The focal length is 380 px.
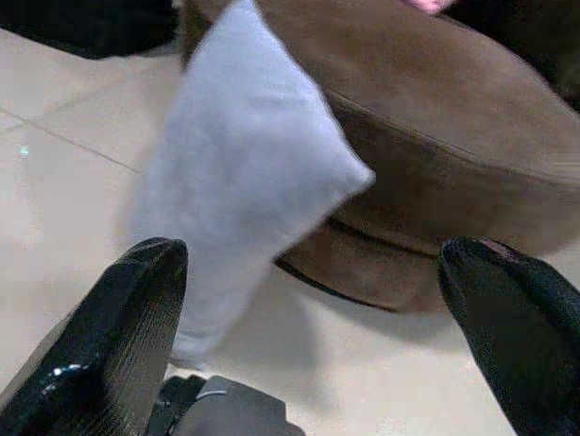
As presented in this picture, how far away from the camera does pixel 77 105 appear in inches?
35.61

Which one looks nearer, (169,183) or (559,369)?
(559,369)

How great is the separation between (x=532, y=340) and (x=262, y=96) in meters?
0.303

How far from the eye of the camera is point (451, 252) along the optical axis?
9.6cm

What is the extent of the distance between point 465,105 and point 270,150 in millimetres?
241

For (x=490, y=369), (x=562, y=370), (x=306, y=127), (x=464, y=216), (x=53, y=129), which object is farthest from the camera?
(x=53, y=129)

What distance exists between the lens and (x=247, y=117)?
0.330 metres

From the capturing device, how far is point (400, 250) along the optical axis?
1.740 ft

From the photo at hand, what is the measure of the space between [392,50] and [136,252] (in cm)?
44.1

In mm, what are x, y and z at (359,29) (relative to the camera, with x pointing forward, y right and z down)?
(460, 83, -226)

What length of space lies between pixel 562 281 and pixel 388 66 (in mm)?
406

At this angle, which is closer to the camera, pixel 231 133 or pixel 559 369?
pixel 559 369

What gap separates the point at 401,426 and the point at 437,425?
0.057m

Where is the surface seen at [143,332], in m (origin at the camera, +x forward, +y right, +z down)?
(0.069, -0.027, 0.021)

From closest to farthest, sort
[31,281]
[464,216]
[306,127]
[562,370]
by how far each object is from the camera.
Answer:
[562,370]
[306,127]
[464,216]
[31,281]

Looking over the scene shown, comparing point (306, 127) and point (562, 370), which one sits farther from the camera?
point (306, 127)

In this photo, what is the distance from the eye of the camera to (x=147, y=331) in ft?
0.235

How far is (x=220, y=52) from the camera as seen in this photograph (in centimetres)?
38.5

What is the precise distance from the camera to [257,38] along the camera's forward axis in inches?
15.13

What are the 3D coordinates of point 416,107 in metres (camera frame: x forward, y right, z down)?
(0.414, 0.136, -0.119)

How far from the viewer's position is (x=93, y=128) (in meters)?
0.855

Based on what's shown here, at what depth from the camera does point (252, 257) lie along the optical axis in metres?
0.375

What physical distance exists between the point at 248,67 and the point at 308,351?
416 mm
